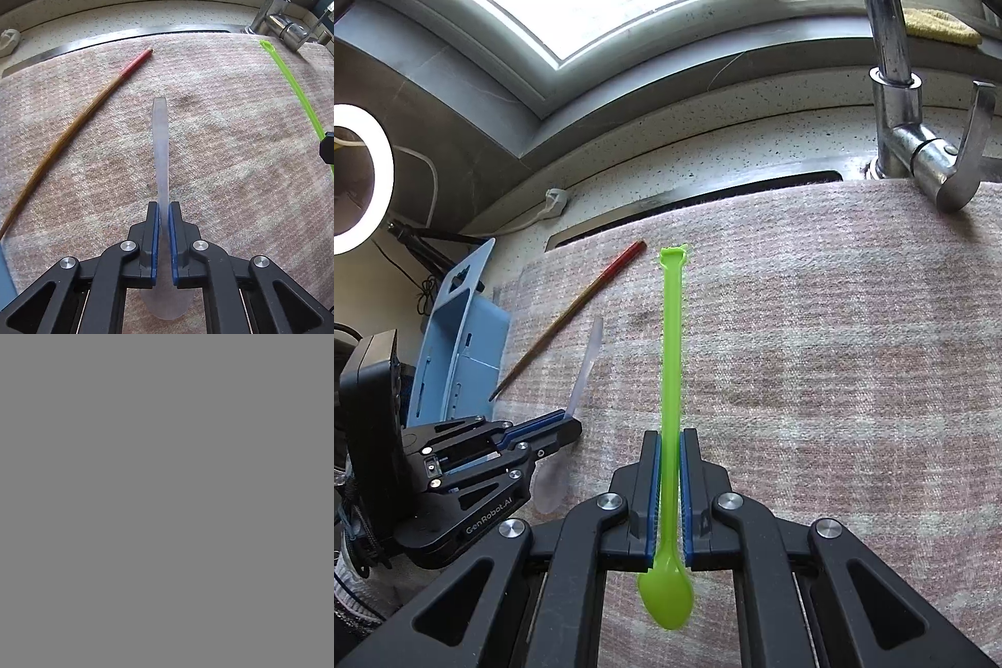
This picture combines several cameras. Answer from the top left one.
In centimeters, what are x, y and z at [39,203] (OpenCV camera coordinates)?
(-9.2, 2.8, 12.0)

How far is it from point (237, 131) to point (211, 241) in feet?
0.299

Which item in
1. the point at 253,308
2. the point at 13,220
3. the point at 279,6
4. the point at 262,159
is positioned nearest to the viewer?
the point at 253,308

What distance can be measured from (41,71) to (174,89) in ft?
0.436

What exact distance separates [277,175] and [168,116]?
4.19 inches

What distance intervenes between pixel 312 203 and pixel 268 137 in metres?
0.079

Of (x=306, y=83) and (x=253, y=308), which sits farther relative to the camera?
(x=306, y=83)

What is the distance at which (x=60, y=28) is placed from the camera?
0.212m

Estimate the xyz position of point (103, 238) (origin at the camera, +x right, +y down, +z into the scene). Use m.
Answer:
(-0.042, 0.048, 0.122)

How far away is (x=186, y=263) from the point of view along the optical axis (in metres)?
0.076

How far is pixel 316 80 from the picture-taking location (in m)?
0.204

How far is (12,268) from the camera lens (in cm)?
10.1

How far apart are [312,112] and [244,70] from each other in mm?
102

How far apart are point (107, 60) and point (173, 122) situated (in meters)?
0.090

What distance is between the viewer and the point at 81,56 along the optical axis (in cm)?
15.8

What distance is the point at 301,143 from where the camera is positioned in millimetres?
166

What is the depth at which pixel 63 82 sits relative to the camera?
5.89 inches

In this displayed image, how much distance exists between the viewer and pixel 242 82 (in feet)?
0.575

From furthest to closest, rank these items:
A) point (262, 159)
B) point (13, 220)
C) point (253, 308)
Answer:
point (262, 159)
point (13, 220)
point (253, 308)

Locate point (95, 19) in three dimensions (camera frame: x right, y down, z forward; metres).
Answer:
(-0.110, -0.227, 0.225)

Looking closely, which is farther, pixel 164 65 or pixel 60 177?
pixel 164 65

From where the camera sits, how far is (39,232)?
0.374ft

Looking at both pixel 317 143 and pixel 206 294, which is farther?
pixel 317 143
